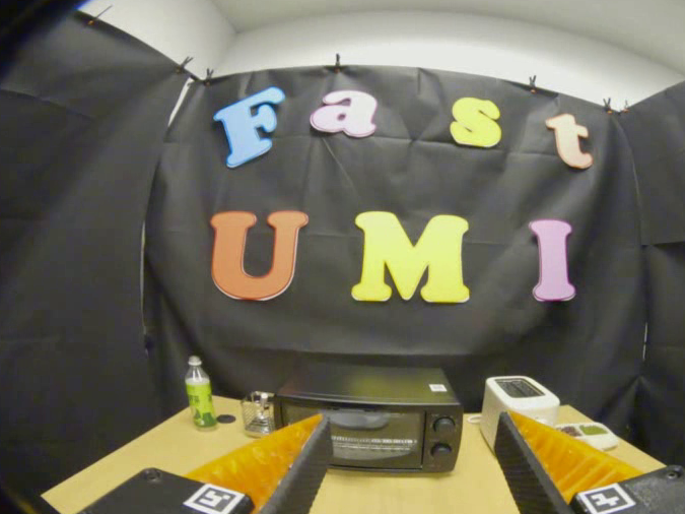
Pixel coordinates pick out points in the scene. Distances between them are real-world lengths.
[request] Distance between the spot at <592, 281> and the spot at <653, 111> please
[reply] approximately 96.4 cm
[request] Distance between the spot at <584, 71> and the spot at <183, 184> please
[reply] approximately 191.1 cm
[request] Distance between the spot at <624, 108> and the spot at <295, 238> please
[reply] approximately 158.3 cm
